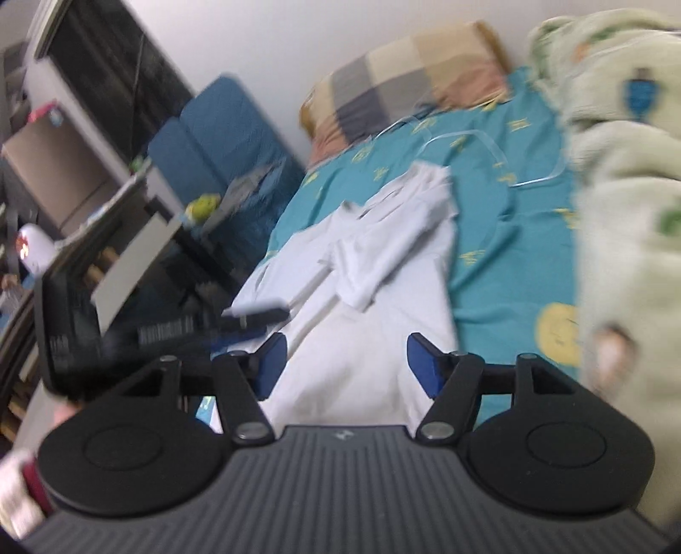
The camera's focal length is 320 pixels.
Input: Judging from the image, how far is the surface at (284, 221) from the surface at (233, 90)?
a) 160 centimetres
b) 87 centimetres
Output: b) 87 centimetres
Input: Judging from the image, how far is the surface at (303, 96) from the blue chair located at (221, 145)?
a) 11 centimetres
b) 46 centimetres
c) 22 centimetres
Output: b) 46 centimetres
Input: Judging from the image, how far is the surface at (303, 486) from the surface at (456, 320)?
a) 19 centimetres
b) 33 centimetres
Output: b) 33 centimetres
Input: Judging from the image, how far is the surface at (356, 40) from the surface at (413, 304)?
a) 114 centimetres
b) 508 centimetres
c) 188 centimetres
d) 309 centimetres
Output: a) 114 centimetres
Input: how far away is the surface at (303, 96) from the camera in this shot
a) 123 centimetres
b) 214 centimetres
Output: a) 123 centimetres
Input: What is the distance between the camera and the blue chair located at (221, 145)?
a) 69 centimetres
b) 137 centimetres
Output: b) 137 centimetres
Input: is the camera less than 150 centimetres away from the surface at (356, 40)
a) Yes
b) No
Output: a) Yes
